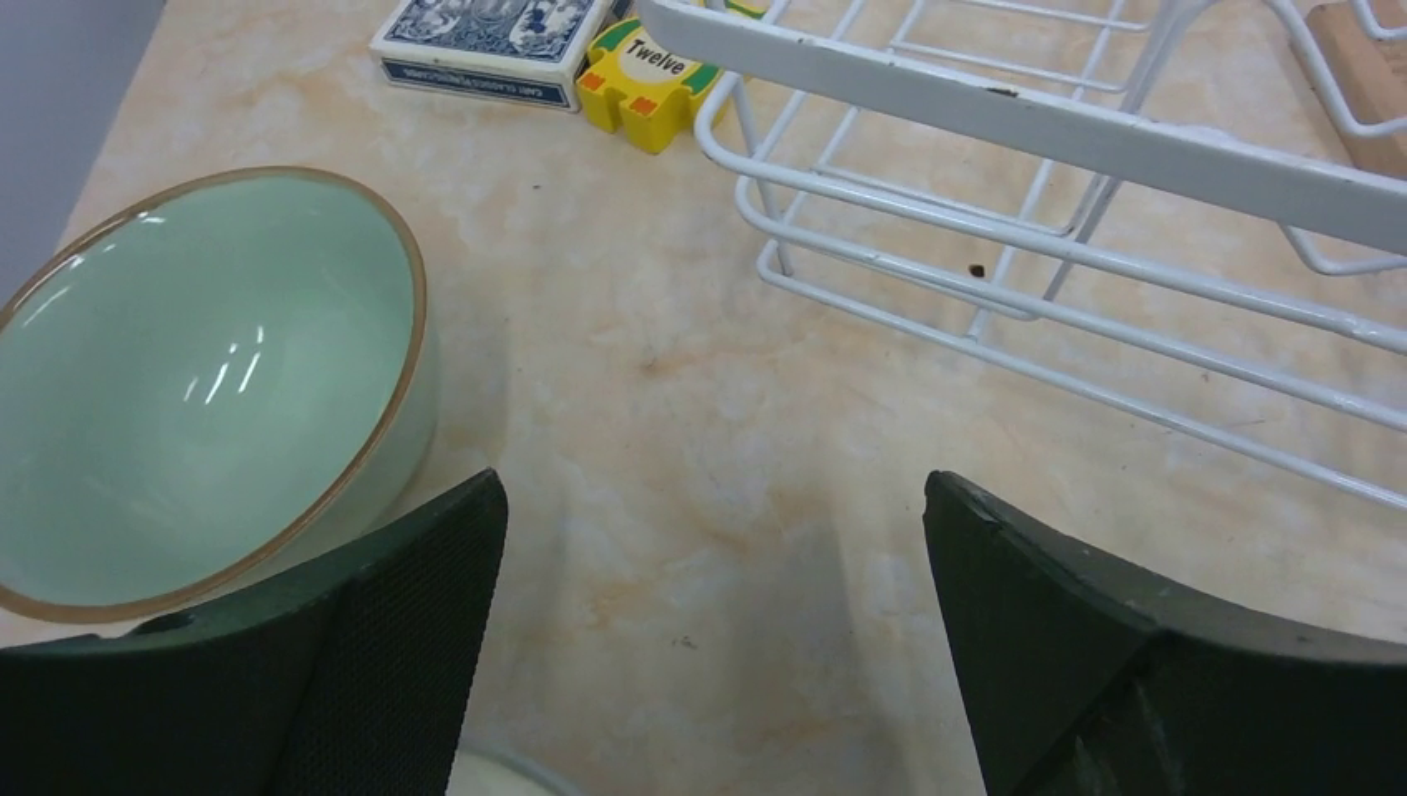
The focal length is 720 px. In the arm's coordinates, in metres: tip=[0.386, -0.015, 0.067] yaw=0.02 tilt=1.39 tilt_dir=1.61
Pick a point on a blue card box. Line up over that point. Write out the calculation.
Blue card box: pixel (483, 33)
Going straight down, the gripper lands at: (739, 562)
Error right in the image ≈ -0.094 m
Error up in the image ≈ 0.205 m
Image right, in the arm's axes = (cos(yaw), sin(yaw)) = (cos(0.02), sin(0.02)) = (1.000, 0.020)
Image up, in the arm's axes = (-sin(yaw), cos(yaw)) = (-0.020, 1.000)
Move = error right · image right + error up · image up = -0.094 · (1.000, 0.020) + 0.205 · (-0.020, 1.000) = (-0.098, 0.203) m
New position = tip + move = (0.386, -0.015) + (-0.098, 0.203) = (0.288, 0.188) m
Length of the move = √((-0.098)² + 0.203²) = 0.225 m
Lined up before the move (within 0.02 m)? 0.225 ≥ 0.02, so no
